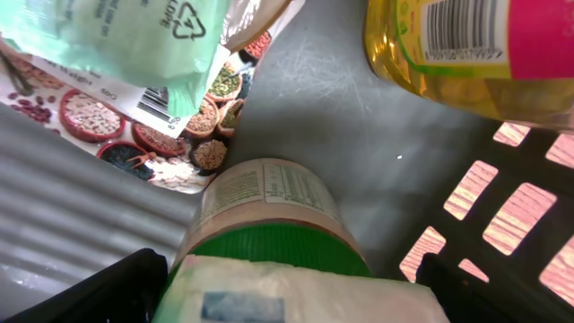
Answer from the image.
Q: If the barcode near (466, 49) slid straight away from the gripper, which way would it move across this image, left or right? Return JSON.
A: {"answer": "right"}
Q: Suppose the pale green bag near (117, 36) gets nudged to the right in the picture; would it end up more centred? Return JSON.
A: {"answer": "yes"}
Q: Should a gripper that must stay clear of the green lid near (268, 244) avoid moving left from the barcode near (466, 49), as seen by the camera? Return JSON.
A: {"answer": "yes"}
